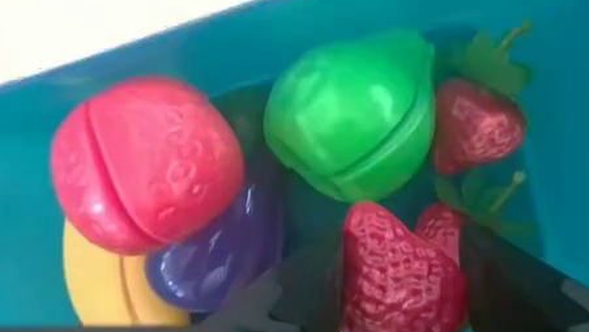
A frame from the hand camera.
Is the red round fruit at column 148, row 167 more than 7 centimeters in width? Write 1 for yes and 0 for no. 0
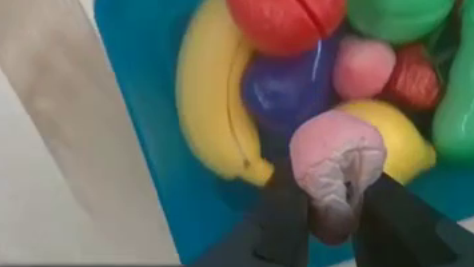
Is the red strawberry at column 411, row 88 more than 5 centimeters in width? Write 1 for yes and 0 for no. 0
